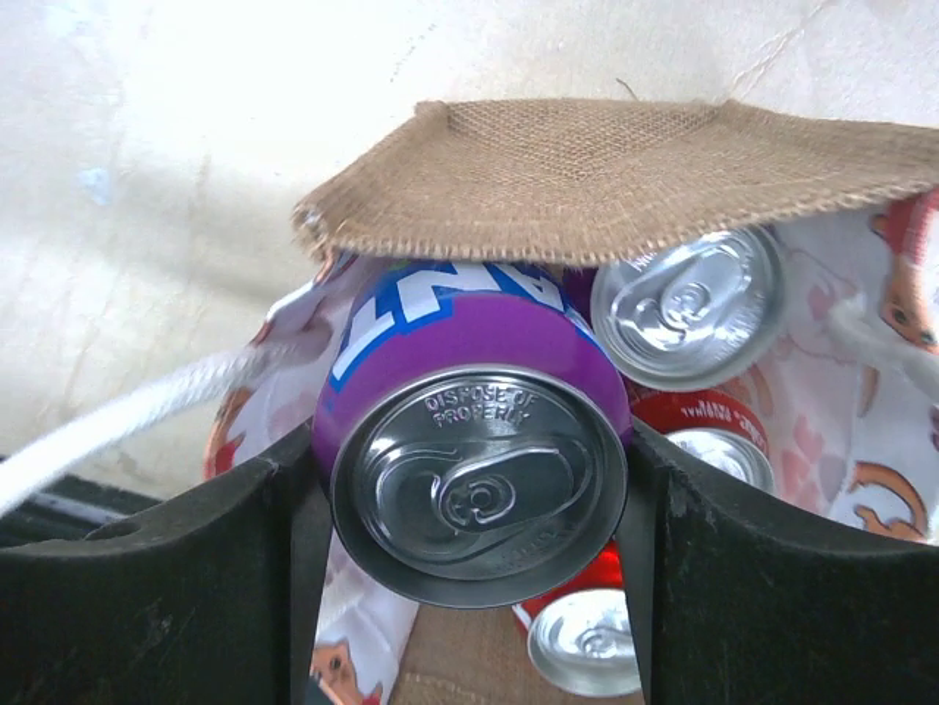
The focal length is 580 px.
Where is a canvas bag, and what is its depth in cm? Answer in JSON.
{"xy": [517, 206], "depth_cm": 14.6}
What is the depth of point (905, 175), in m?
0.105
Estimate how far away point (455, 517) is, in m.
0.111
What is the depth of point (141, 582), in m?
0.063
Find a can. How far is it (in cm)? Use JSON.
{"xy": [474, 425], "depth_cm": 10.7}
